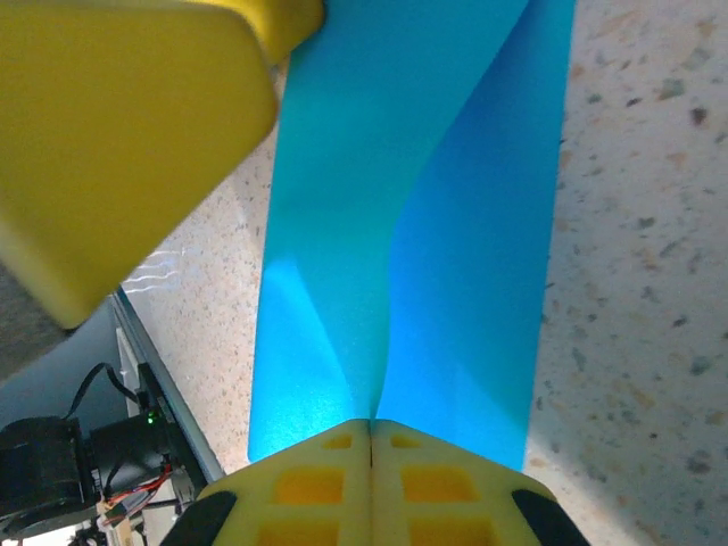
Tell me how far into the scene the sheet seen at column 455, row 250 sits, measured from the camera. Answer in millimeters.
That's 103 millimeters.
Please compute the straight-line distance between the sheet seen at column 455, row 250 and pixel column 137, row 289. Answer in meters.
Close to 0.467 meters.
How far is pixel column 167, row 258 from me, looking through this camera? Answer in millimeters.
Depth: 341 millimeters.
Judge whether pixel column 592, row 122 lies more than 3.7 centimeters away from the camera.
yes
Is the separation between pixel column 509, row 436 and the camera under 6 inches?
yes
